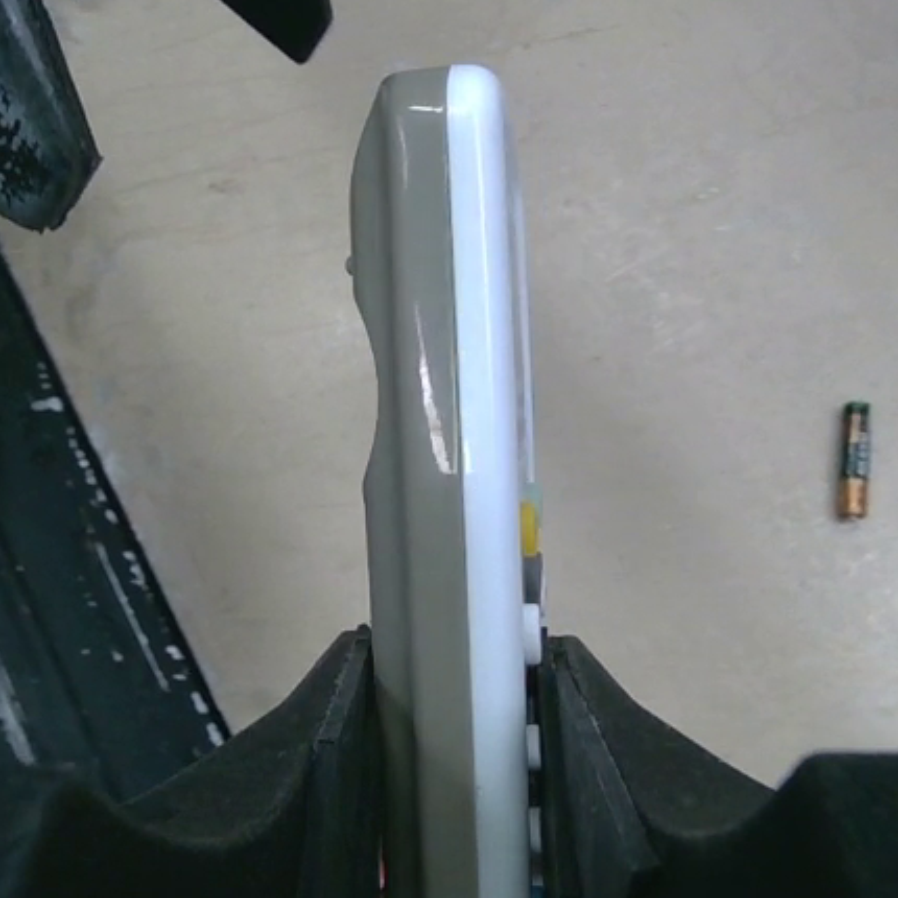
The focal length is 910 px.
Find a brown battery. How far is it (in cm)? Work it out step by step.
Position in the image: (855, 416)
Edge pixels: (852, 519), (858, 404)
Apparent size = √((858 - 852)² + (519 - 404)²) = 115 px
True size ≈ 4.3 cm
Depth = focal length · true size / apparent size = 910 · 4.3 / 115 = 34.0 cm
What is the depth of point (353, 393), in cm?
35.0
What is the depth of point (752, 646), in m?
0.323
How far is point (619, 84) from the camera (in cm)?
37.5
